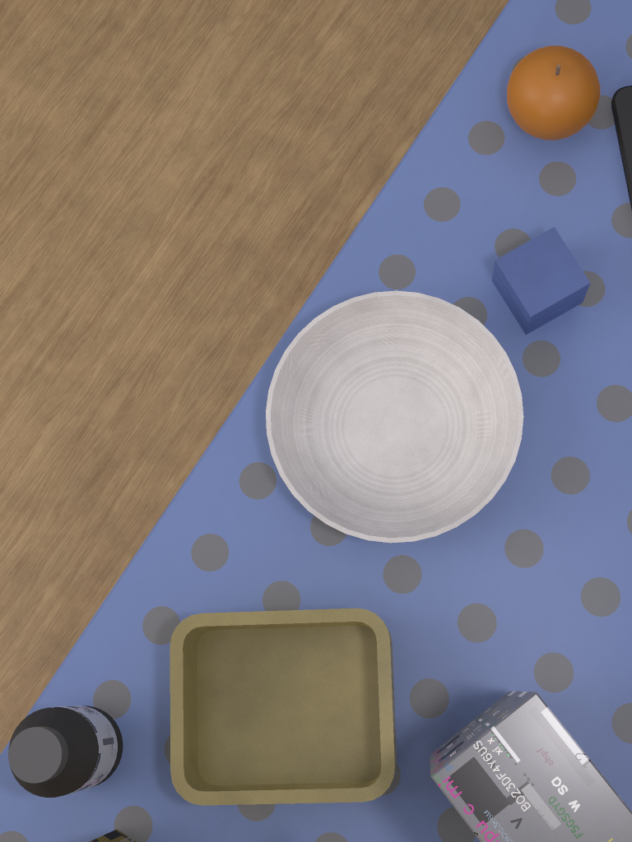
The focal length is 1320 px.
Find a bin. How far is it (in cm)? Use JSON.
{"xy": [282, 707], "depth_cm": 81.8}
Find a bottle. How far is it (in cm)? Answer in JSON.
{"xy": [64, 750], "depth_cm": 73.0}
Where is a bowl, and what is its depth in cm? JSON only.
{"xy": [394, 416], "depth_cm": 84.8}
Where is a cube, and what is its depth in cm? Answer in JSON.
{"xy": [540, 280], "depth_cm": 81.8}
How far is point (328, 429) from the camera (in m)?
0.849
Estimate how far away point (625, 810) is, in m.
0.597
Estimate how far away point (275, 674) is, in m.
0.823
